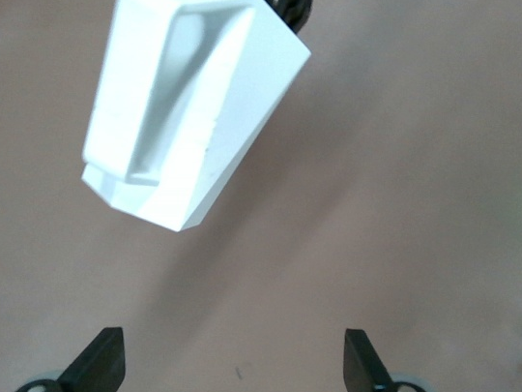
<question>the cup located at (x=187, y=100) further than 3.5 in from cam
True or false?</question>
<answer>true</answer>
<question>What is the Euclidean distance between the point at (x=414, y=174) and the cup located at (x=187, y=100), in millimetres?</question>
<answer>482 mm</answer>
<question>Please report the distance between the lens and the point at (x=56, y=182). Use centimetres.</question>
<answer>Around 54.5 cm.</answer>
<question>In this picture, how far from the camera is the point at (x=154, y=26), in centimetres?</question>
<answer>Its depth is about 17.2 cm.</answer>
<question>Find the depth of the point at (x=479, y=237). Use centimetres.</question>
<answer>Close to 59.6 cm.</answer>
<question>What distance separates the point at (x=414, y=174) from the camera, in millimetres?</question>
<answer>Somewhere near 595 mm.</answer>
